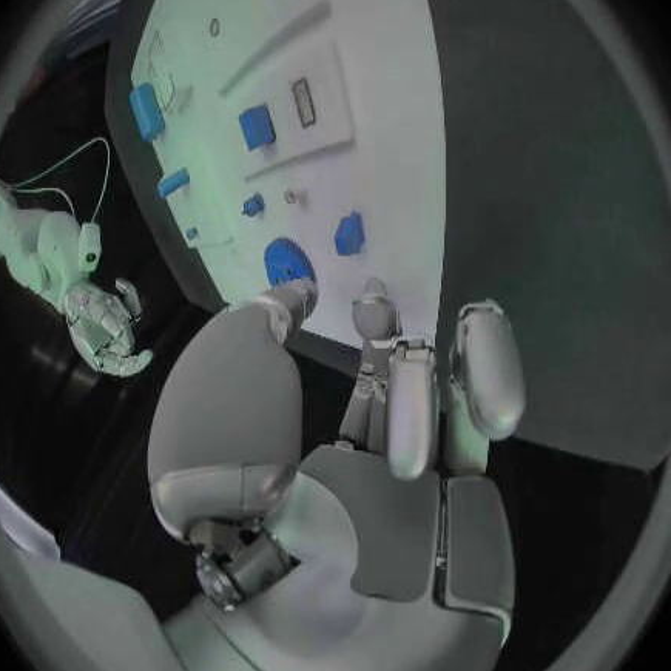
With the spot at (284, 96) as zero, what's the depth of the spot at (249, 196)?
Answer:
8.5 centimetres
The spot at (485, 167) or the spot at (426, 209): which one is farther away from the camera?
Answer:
the spot at (426, 209)
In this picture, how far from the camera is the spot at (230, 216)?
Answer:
21.5 centimetres
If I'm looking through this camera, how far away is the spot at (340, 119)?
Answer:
9.8 centimetres
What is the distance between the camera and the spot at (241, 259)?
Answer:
26.8 centimetres
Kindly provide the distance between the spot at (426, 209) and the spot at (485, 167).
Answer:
4.2 centimetres
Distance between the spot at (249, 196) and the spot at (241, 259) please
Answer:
9.9 centimetres
